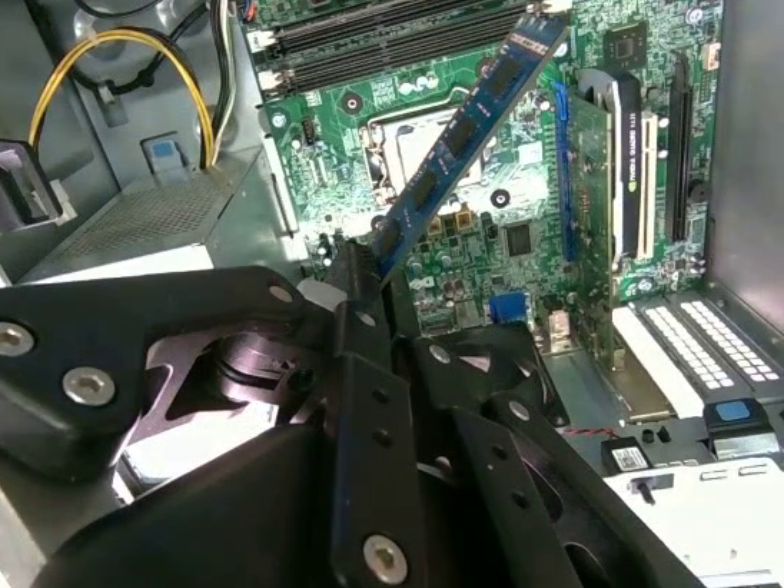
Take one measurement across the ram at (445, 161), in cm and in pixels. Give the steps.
Real span ≈ 7.3 cm
Edge pixels: (376, 257), (550, 17)
Span in the image = √((550 - 376)² + (257 - 17)²) = 296 px
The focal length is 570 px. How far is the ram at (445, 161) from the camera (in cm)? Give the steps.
Depth = focal length · real span / span in the image = 570 · 7.3 / 296 = 14.1 cm
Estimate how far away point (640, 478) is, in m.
0.243
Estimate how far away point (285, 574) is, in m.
0.065
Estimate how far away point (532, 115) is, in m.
0.317
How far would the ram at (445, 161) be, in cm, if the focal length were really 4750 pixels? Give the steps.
Depth = focal length · real span / span in the image = 4750 · 7.3 / 296 = 117.1 cm
